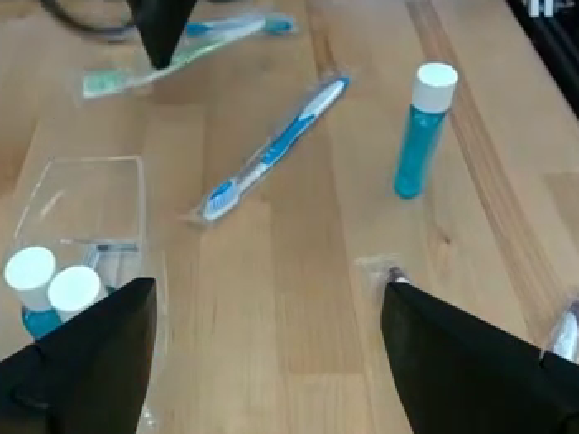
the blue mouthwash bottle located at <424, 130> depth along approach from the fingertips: 22.4 cm.
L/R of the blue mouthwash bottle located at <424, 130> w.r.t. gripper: Right.
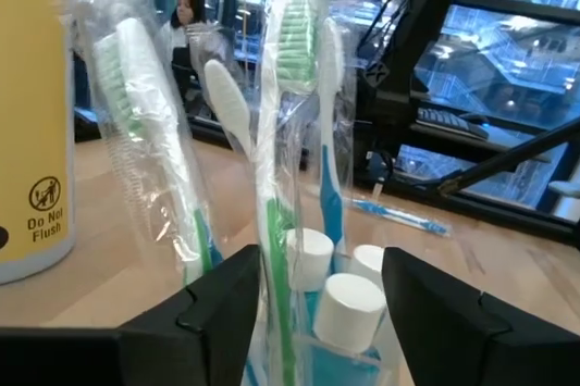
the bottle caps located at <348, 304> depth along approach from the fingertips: 0.7 cm.
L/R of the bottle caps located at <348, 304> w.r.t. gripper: Right.
